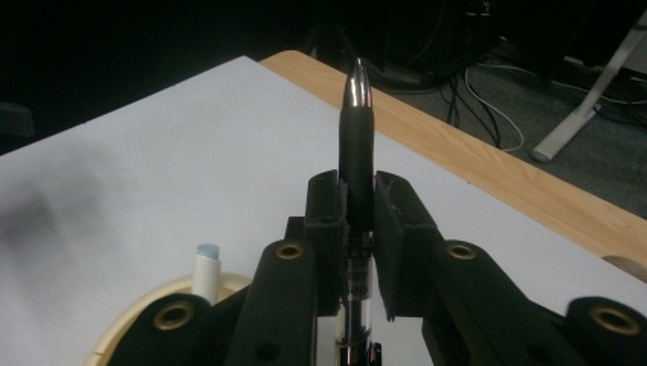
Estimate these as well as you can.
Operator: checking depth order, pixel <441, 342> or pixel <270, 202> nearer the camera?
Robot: pixel <441, 342>
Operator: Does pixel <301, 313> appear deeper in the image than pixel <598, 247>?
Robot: no
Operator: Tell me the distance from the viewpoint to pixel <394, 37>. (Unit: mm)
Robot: 1450
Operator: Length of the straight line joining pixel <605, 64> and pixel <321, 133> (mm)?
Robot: 1714
